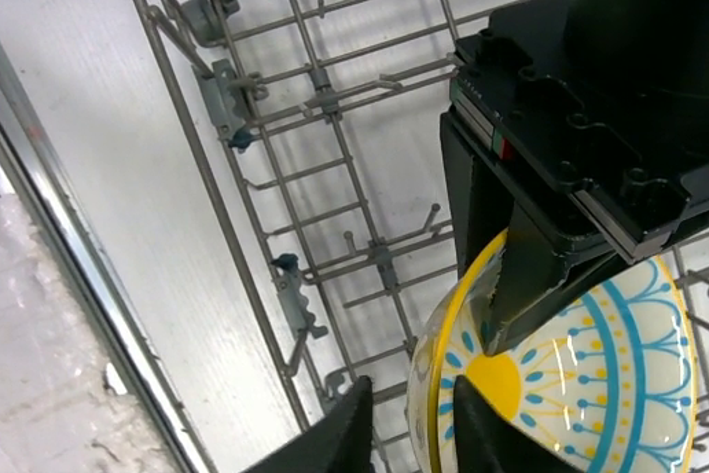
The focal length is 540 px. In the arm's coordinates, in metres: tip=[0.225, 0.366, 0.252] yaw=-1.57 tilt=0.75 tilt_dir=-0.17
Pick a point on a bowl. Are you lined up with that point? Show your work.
Bowl: at (598, 385)
Where the gripper would land if lowered straight down: (366, 287)
Gap right in the image: about 0.080 m
Gap up in the image: about -0.022 m
Image right, in the arm's axes = (cos(yaw), sin(yaw)) = (cos(-1.57), sin(-1.57)) = (0.001, -1.000)
Image up, in the arm's axes = (-sin(yaw), cos(yaw)) = (1.000, 0.001)
Move = gap right * image right + gap up * image up = 0.080 * (0.001, -1.000) + (-0.022) * (1.000, 0.001) = (-0.022, -0.080) m
Goal = tip + move = (0.225, 0.366) + (-0.022, -0.080) = (0.203, 0.286) m
Length of the move = sqrt((-0.022)^2 + (-0.080)^2) = 0.083 m
Lined up (within 0.02 m)? 0.083 >= 0.02, so no
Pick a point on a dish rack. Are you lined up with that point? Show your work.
Dish rack: at (351, 241)
Where the gripper would land if lowered straight down: (366, 287)
Gap right in the image: about -0.011 m
Gap up in the image: about 0.032 m
Image right, in the arm's axes = (cos(yaw), sin(yaw)) = (cos(-1.57), sin(-1.57)) = (0.001, -1.000)
Image up, in the arm's axes = (-sin(yaw), cos(yaw)) = (1.000, 0.001)
Move = gap right * image right + gap up * image up = -0.011 * (0.001, -1.000) + 0.032 * (1.000, 0.001) = (0.032, 0.011) m
Goal = tip + move = (0.225, 0.366) + (0.032, 0.011) = (0.257, 0.377) m
Length of the move = sqrt(0.032^2 + 0.011^2) = 0.034 m
Lined up (within 0.02 m)? 0.034 >= 0.02, so no
